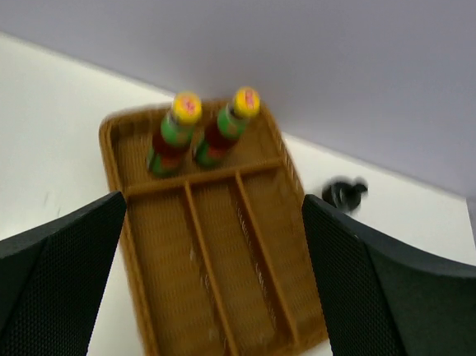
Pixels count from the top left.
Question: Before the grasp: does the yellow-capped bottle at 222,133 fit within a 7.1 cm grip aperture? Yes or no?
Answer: yes

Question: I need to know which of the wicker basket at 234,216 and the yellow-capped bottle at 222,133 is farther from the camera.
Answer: Probably the wicker basket.

